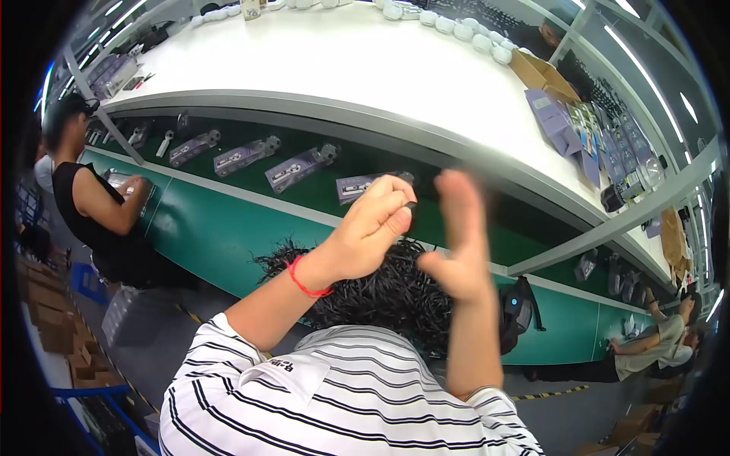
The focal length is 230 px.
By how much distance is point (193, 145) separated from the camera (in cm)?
84.4

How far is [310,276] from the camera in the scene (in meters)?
0.261

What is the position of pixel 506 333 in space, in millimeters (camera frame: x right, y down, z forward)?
(494, 377, 694)

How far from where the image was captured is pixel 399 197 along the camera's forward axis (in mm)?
253

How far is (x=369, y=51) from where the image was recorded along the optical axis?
1.567 ft

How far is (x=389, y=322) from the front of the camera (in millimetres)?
664

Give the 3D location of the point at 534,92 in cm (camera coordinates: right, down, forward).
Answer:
(45.2, -38.2, 44.3)

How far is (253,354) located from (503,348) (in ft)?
2.684

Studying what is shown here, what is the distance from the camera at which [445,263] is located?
25.2cm

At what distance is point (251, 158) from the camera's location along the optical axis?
0.860m

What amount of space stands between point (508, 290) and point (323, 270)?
30.52 inches

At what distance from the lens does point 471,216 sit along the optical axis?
0.263 meters

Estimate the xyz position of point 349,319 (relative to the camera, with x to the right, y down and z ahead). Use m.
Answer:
(-0.064, 0.264, 0.655)

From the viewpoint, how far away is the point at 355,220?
0.805 feet

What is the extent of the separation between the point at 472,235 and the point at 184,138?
4.428 ft

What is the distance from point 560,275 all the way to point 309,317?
3.714 feet
